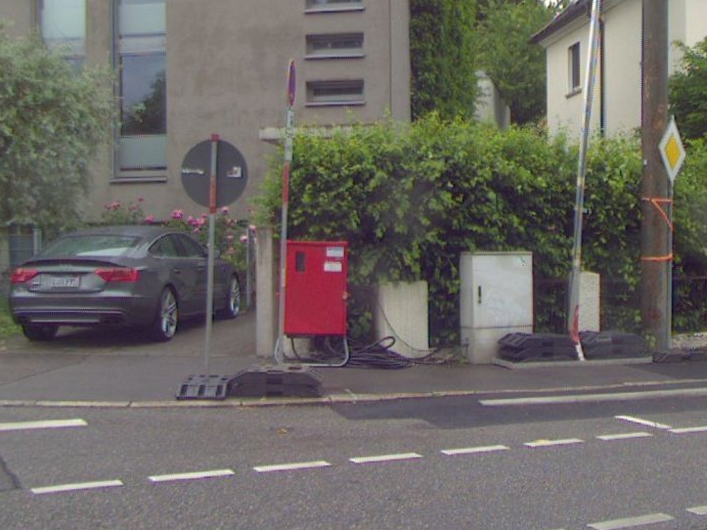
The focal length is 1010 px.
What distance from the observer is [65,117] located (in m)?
15.2

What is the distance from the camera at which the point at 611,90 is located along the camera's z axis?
2719 cm

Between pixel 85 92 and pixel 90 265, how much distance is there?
17.1 ft

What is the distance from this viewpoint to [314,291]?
35.4ft

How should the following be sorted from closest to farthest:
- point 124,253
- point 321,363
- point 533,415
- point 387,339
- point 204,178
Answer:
1. point 533,415
2. point 204,178
3. point 321,363
4. point 387,339
5. point 124,253

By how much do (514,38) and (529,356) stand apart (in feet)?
102

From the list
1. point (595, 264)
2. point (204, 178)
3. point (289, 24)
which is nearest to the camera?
point (204, 178)

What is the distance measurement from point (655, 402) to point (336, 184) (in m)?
4.33

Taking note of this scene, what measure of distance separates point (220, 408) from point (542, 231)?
521cm

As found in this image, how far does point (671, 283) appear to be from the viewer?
13037mm

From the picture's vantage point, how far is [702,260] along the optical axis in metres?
13.7

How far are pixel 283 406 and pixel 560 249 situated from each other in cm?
515

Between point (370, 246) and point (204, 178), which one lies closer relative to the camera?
point (204, 178)

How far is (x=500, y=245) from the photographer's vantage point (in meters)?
11.4

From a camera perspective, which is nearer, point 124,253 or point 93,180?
point 124,253

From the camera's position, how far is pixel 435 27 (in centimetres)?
2105

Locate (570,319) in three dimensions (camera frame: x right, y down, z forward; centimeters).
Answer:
(264, 64, 1211)

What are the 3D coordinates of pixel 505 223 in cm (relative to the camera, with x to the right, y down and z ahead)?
(181, -48, 1187)

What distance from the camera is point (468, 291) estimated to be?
444 inches

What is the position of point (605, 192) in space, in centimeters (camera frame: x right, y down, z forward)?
(317, -87, 1247)

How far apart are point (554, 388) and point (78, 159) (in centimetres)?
937

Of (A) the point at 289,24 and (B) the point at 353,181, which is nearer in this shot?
(B) the point at 353,181

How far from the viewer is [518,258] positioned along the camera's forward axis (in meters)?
11.5
